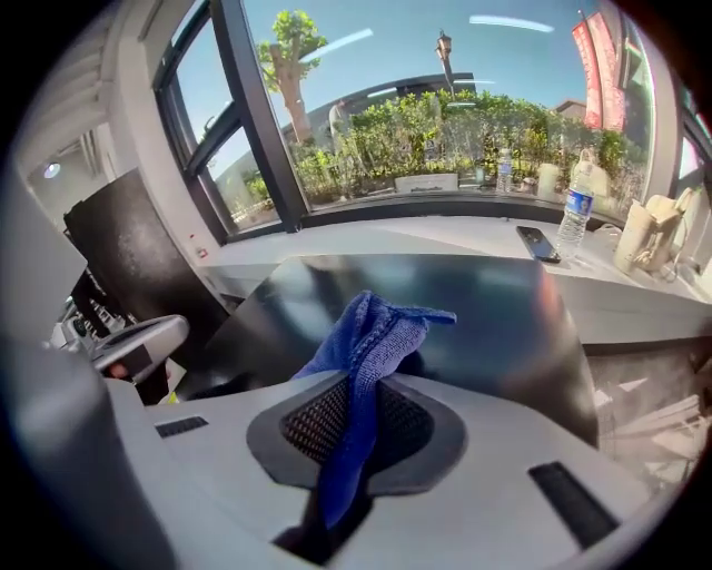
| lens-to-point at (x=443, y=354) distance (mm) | 122 |
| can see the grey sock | false |
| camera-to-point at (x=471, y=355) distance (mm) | 115 |
